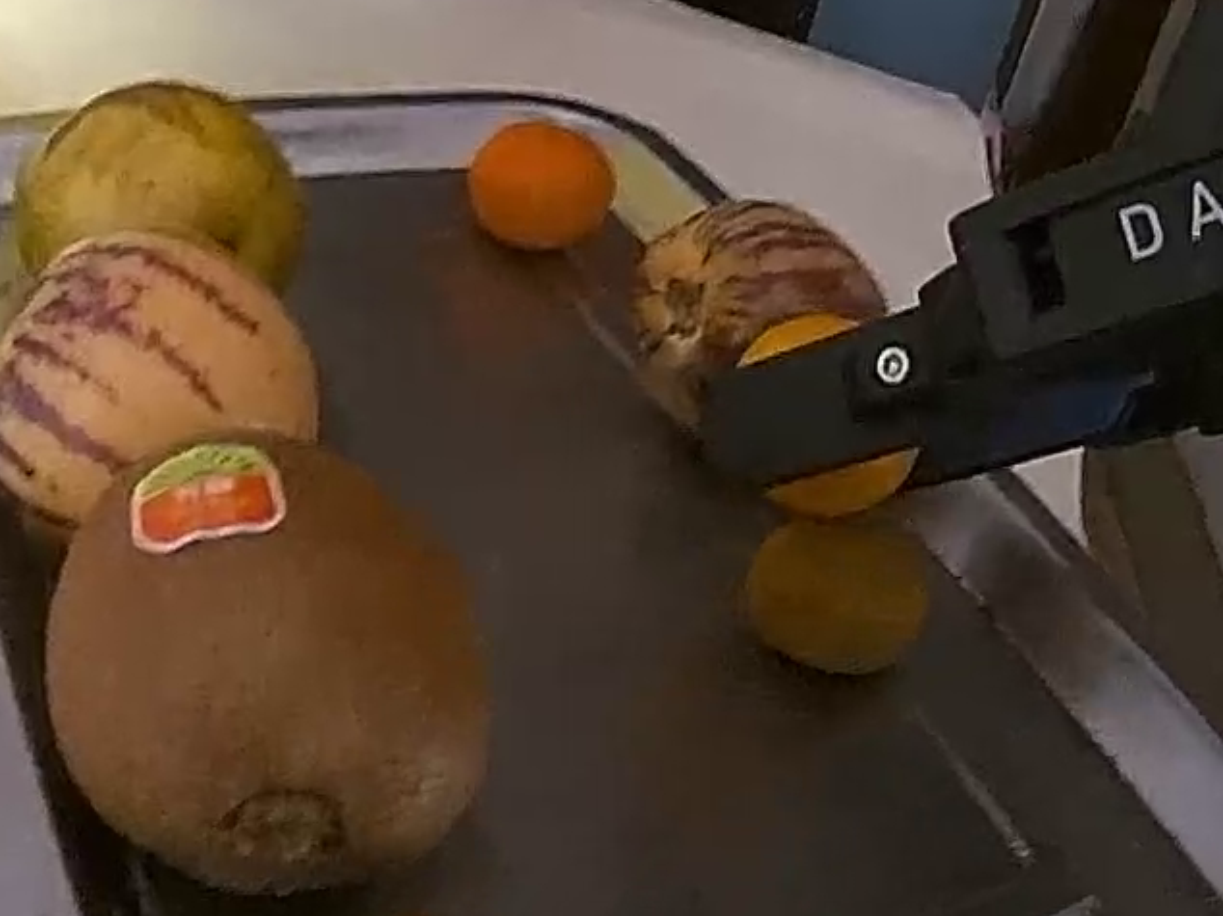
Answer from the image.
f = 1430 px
Operator: An arrow in the image starts at the striped pale fruit near column 137, row 344 and ends at the orange near column 544, row 180. Ignoring vertical movement, which way does it point, right or left?
Robot: right
Operator: If a function returns true when its first argument is farther from the camera, does `check(the orange near column 544, row 180, the striped pale fruit near column 137, row 344)` return true?
Robot: yes
Operator: Which of the striped pale fruit near column 137, row 344 or the orange near column 544, row 180 does not have the other one to its left, from the camera's view?
Robot: the striped pale fruit
